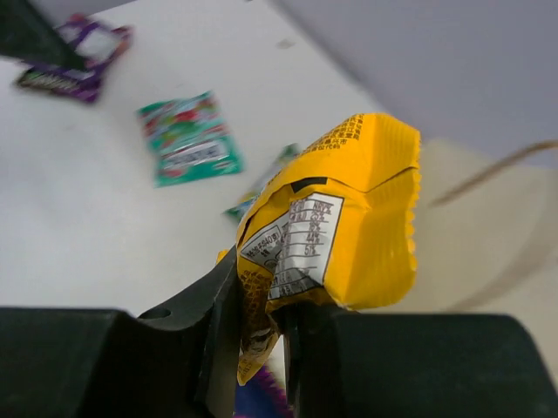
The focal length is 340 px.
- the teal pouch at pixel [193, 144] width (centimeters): 13.4
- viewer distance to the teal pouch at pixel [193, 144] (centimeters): 58.5
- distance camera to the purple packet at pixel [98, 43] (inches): 26.3
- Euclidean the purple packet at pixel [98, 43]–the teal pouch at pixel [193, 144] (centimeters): 31.5
